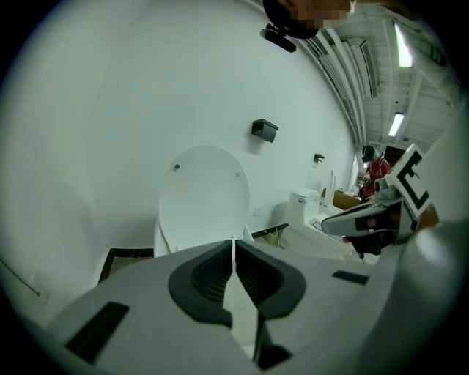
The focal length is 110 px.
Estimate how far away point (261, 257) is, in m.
0.069
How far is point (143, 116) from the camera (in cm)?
43.5
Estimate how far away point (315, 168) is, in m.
1.402
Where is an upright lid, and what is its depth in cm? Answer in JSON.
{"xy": [206, 193], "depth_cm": 41.4}
